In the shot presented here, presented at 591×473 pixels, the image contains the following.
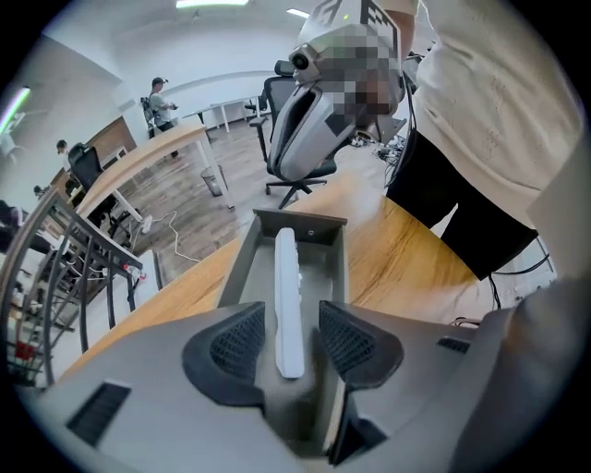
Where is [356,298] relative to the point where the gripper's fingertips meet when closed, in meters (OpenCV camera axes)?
(0.070, 0.029, 0.051)

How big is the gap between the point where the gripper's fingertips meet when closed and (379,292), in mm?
122

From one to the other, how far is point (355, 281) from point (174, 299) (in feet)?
0.835

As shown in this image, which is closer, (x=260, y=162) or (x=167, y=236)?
(x=167, y=236)

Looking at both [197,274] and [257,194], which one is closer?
[197,274]

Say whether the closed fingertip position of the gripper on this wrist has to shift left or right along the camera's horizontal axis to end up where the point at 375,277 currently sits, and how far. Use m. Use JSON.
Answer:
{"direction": "right", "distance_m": 0.104}

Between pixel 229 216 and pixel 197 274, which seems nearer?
pixel 197 274

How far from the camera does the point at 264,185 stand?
5.249 ft

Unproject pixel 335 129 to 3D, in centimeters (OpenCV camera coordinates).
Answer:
(3.2, -8.4, 9.5)

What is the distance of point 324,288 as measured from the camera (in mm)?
169

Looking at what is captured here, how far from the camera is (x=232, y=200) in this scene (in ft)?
4.717

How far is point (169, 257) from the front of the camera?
1.030 metres

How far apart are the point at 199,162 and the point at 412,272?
2.996 meters

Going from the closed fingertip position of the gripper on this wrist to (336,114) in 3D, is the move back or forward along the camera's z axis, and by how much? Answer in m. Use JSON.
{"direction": "back", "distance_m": 0.023}

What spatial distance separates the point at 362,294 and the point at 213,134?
183.14 inches

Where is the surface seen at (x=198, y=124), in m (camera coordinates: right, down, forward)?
(-0.798, -0.907, 0.834)

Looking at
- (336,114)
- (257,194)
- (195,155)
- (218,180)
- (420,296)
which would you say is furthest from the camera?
(195,155)

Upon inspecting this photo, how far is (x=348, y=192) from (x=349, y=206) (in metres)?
0.042

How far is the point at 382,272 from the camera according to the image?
0.595 feet

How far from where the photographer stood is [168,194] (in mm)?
1553

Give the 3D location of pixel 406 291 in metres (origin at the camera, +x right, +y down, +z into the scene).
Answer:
(0.161, 0.082, 0.163)

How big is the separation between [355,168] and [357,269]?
207.5cm

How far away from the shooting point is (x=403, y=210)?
0.255 m

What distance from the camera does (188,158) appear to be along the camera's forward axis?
219.9 centimetres

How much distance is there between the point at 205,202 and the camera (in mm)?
1422

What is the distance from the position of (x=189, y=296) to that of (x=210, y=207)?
1.502 meters

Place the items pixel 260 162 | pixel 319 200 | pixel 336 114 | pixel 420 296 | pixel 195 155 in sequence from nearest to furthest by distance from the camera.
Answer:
1. pixel 336 114
2. pixel 420 296
3. pixel 319 200
4. pixel 260 162
5. pixel 195 155
